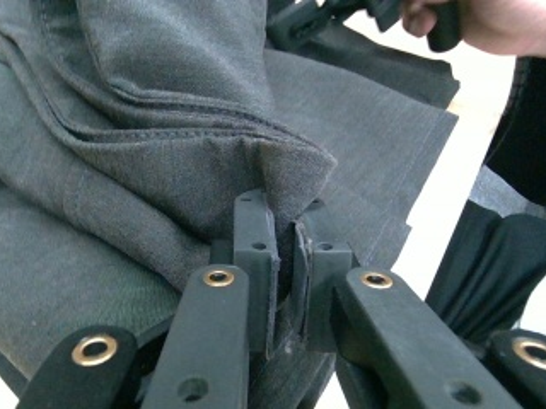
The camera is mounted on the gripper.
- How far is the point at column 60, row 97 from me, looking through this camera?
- ~0.128 metres
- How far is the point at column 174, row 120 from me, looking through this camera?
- ~0.113 metres
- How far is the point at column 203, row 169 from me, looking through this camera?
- ~0.110 metres
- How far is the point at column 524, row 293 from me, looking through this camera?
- ~0.318 metres
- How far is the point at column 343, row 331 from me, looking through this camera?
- ~0.074 metres
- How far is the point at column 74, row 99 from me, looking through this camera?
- ~0.129 metres
